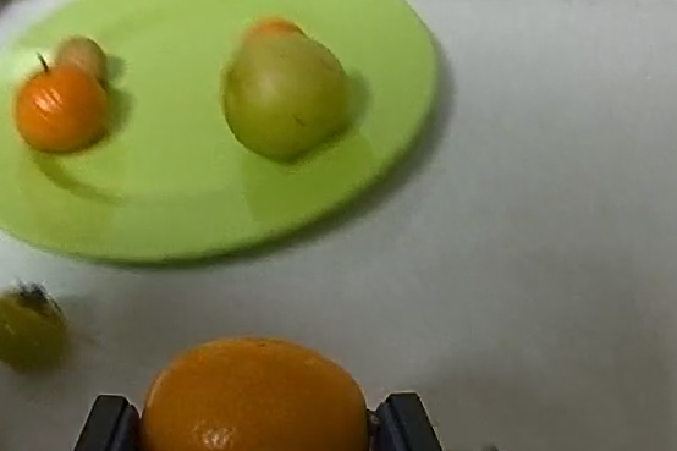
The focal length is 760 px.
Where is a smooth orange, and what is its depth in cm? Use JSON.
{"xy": [254, 430], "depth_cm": 10.8}
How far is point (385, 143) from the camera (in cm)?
28.5
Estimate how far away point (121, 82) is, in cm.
36.4
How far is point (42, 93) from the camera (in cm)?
31.3
